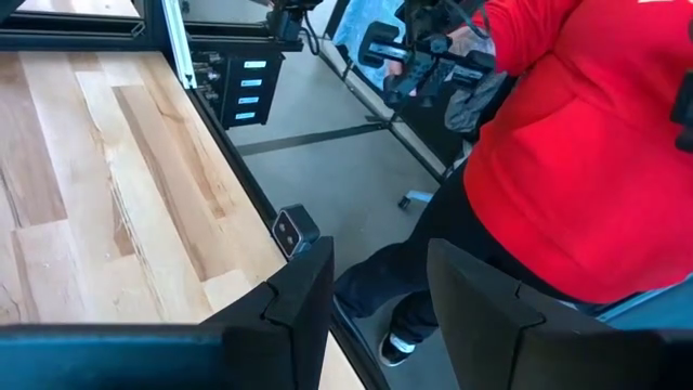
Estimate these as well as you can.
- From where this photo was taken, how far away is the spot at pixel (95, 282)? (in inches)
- 12.7 inches or so.
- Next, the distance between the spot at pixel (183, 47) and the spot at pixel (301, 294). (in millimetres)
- It comes to 590 millimetres.
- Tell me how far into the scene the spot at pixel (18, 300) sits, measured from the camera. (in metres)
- Its depth is about 0.293 metres.
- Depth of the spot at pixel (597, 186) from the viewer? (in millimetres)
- 467 millimetres.
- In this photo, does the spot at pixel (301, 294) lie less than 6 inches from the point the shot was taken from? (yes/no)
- Yes.
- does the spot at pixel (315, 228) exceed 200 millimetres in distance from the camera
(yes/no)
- Yes.
